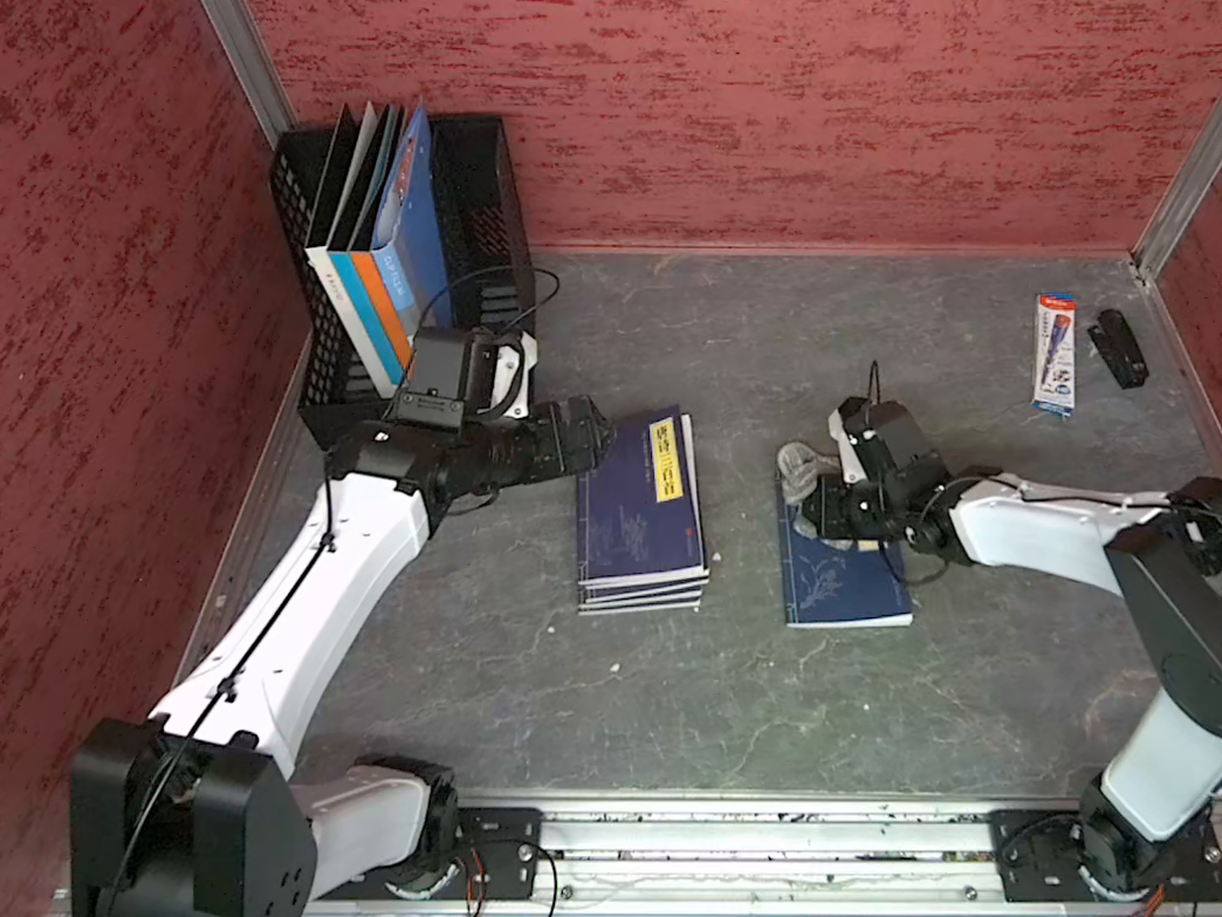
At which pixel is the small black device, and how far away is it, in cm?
(1111, 336), 109.7 cm
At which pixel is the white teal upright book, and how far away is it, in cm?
(331, 252), 80.3 cm
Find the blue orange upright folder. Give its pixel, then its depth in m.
(412, 241), 0.836 m
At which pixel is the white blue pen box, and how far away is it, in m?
(1054, 312), 1.156 m
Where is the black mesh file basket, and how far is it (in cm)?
(493, 252), 115.8 cm
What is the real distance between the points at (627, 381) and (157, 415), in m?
0.51
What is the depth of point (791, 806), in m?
0.79
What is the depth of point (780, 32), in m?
0.99
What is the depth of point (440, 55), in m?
1.02
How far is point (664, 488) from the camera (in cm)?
92.4
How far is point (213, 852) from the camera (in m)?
0.39
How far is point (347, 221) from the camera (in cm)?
82.6
